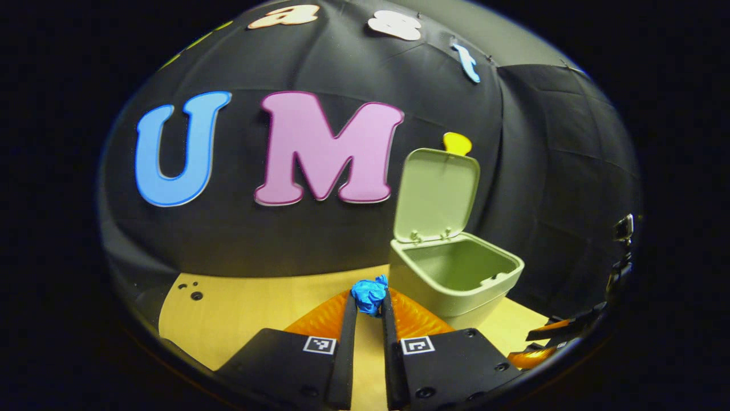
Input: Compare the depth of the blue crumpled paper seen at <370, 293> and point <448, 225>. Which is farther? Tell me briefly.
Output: Point <448, 225> is more distant.
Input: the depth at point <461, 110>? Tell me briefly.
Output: Looks like 46.4 cm.
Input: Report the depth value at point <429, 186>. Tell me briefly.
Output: I'd estimate 30.9 cm.
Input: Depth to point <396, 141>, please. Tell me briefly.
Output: Its depth is about 45.4 cm.
